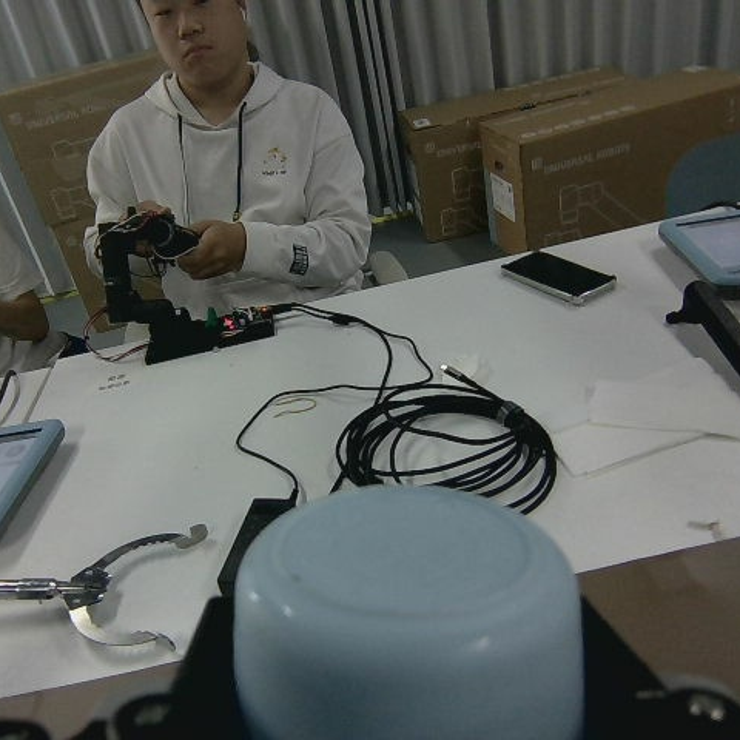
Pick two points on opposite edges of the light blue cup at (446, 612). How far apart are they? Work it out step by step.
True size ~ 5.7 cm
Opposite edges: (236, 612), (578, 612)
Apparent size = 578 - 236 = 342 px
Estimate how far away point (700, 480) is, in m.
0.667
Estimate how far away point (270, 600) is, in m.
0.114
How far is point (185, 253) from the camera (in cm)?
117.6
